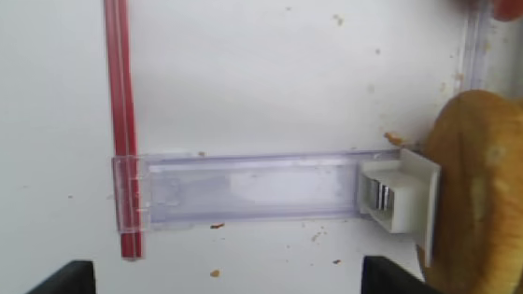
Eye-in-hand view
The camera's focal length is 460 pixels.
Q: Is the fingertip distance to the red strip shorter than 2.8 inches? Write 1 for yes and 0 for no.
A: 0
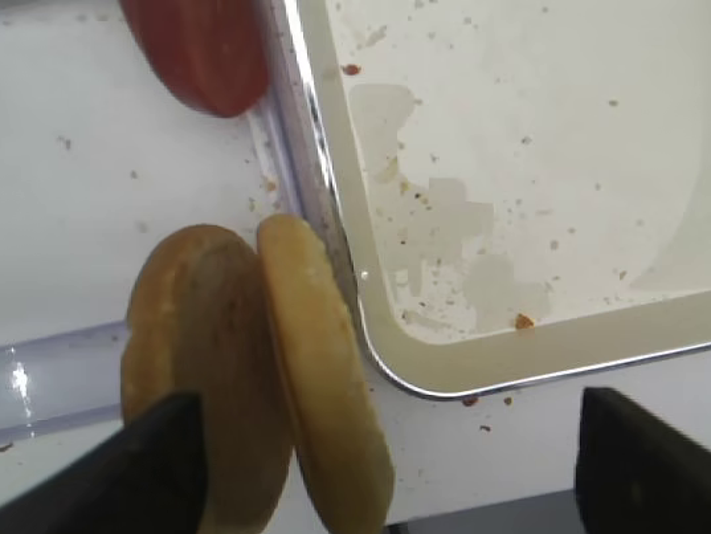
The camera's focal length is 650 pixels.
Q: Is the fingertip distance to the tray at x=581, y=166 shorter than 7.4 inches? Write 1 for yes and 0 for no.
A: 1
